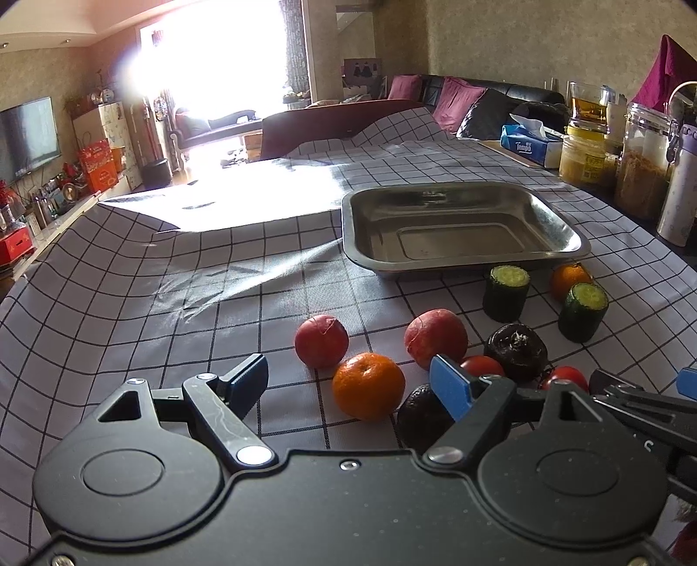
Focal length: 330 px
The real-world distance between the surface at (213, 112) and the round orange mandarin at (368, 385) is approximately 458.2 cm.
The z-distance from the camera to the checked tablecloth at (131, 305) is 28.3 cm.
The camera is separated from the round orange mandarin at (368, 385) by 16.5 cm.
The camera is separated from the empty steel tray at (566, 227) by 29.3 cm.
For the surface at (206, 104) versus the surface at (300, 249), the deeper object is the surface at (206, 104).
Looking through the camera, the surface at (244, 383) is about 11.6 cm away.
